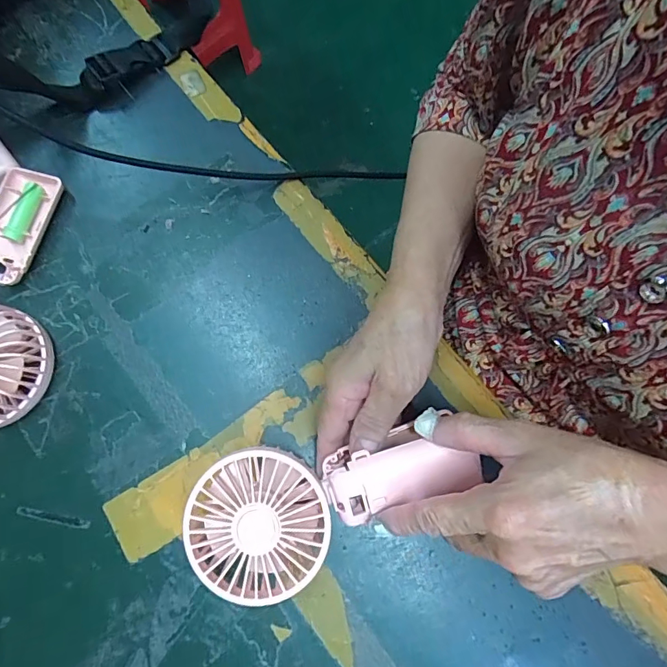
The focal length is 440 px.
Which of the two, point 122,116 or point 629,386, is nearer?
point 629,386

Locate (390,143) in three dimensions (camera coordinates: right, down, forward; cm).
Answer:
(22.2, -76.2, 173.2)

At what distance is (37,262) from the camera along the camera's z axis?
33.6 centimetres

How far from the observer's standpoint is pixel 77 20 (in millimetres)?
386

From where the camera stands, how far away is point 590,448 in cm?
23.2

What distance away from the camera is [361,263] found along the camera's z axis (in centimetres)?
35.6

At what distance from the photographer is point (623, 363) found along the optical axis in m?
0.247

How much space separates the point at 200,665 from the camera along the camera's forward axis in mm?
291

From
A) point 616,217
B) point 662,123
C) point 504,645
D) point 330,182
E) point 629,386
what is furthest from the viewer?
point 330,182

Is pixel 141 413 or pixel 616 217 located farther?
pixel 141 413

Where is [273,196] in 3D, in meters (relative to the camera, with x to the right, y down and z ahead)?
(-0.052, -0.117, 0.363)

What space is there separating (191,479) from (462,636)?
207 millimetres

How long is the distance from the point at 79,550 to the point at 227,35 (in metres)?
1.286

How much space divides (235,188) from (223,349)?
0.137m

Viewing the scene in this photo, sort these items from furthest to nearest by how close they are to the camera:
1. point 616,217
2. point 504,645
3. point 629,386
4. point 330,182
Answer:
point 330,182 > point 504,645 > point 629,386 > point 616,217

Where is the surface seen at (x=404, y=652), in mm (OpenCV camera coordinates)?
(44, 204, 302)

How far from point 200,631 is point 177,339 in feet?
0.640

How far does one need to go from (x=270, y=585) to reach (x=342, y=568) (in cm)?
5.9

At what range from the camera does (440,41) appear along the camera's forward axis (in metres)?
1.595

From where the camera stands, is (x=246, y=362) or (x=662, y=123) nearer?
(x=662, y=123)

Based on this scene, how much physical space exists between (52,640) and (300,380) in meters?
0.229

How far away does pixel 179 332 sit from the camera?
335 mm

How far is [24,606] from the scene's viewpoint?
29.0cm
